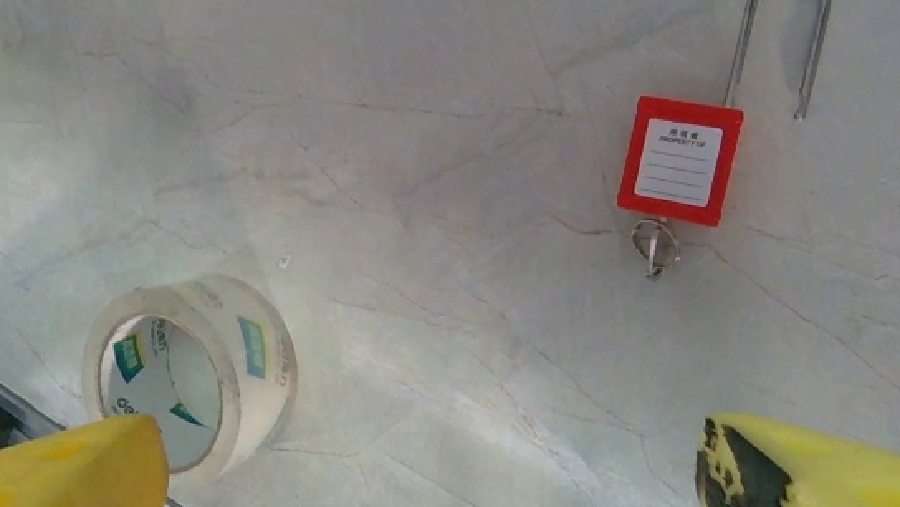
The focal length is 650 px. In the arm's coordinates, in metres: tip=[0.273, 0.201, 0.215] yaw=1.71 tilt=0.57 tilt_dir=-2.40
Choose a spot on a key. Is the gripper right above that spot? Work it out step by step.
Key: pixel (652, 247)
Going straight down, the gripper lands at: (588, 282)
Offset right in the image: about 0.027 m
Offset up in the image: about 0.016 m
Image right, in the arm's axes = (cos(yaw), sin(yaw)) = (cos(1.71), sin(1.71)) = (-0.139, 0.990)
Image up, in the arm's axes = (-sin(yaw), cos(yaw)) = (-0.990, -0.139)
Move = offset right * image right + offset up * image up = 0.027 * (-0.139, 0.990) + 0.016 * (-0.990, -0.139) = (-0.020, 0.025) m
Goal = tip + move = (0.273, 0.201) + (-0.020, 0.025) = (0.253, 0.226) m
Length of the move = sqrt((-0.020)^2 + 0.025^2) = 0.032 m
Lined up (within 0.02 m)? 0.032 >= 0.02, so no
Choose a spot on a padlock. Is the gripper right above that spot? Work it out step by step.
Padlock: pixel (679, 161)
Going straight down, the gripper lands at: (588, 282)
Offset right in the image: about 0.037 m
Offset up in the image: about 0.049 m
Image right, in the arm's axes = (cos(yaw), sin(yaw)) = (cos(1.71), sin(1.71)) = (-0.139, 0.990)
Image up, in the arm's axes = (-sin(yaw), cos(yaw)) = (-0.990, -0.139)
Move = offset right * image right + offset up * image up = 0.037 * (-0.139, 0.990) + 0.049 * (-0.990, -0.139) = (-0.054, 0.030) m
Goal = tip + move = (0.273, 0.201) + (-0.054, 0.030) = (0.219, 0.231) m
Length of the move = sqrt((-0.054)^2 + 0.030^2) = 0.062 m
Lined up (within 0.02 m)? 0.062 >= 0.02, so no
